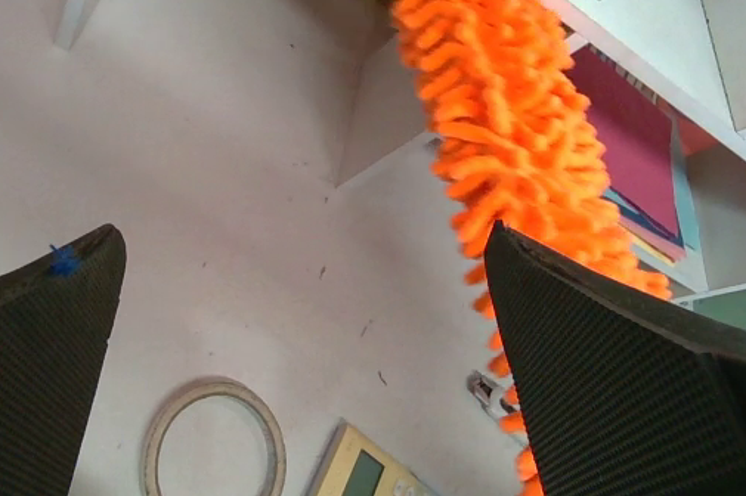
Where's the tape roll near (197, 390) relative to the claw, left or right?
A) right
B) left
B
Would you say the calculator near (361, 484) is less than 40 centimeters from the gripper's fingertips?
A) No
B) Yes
B
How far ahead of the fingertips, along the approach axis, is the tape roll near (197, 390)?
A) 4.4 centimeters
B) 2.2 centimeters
A
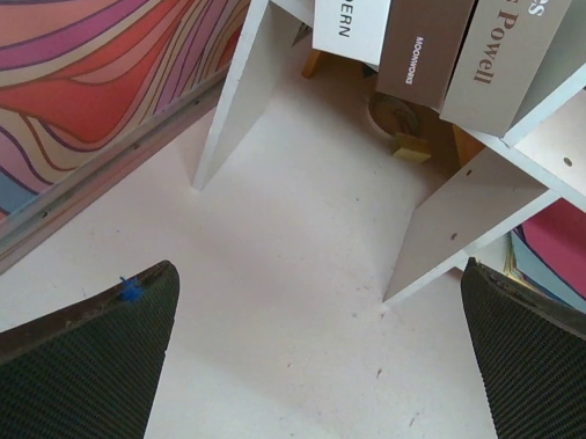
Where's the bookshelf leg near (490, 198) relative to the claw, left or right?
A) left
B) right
B
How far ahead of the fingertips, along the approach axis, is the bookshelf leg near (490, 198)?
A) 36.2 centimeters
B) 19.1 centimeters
B
